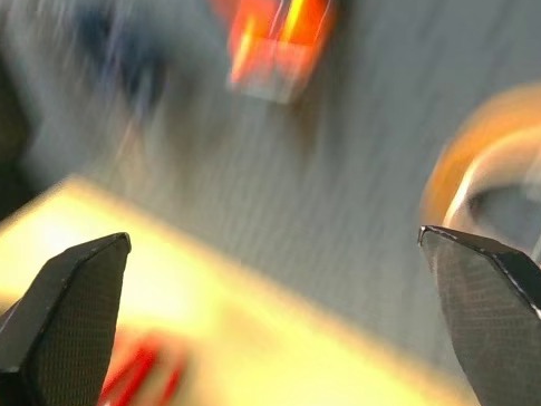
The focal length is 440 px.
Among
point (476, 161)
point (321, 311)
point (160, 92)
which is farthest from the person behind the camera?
point (321, 311)

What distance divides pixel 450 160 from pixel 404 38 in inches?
2.39

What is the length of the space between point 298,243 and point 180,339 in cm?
15.8

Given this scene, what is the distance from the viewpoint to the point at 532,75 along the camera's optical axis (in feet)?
0.57

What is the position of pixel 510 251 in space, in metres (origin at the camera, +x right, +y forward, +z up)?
(0.044, 0.084, -0.009)

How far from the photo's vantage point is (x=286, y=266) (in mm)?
379

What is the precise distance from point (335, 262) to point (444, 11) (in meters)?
0.19

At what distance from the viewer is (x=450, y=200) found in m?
0.23

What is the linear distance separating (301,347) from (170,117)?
0.22 metres

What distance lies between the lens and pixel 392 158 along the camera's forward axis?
0.23 metres

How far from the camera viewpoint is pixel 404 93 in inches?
8.20

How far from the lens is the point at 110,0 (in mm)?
290

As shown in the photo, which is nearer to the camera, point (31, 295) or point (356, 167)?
point (31, 295)

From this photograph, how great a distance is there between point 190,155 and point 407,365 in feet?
0.79

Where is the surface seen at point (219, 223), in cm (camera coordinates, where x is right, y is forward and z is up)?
(-4.8, 40.6, -1.9)

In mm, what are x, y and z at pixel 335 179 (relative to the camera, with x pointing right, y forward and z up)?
(39, 270, 14)

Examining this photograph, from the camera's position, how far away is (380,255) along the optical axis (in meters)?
0.29

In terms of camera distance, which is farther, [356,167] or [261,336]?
[261,336]

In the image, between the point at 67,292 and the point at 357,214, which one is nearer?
the point at 67,292

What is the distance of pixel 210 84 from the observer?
0.28m

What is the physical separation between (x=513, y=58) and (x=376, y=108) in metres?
0.06

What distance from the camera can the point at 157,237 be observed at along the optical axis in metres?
0.51

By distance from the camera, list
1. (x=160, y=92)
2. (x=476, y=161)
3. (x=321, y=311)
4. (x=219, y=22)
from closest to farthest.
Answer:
(x=476, y=161), (x=219, y=22), (x=160, y=92), (x=321, y=311)
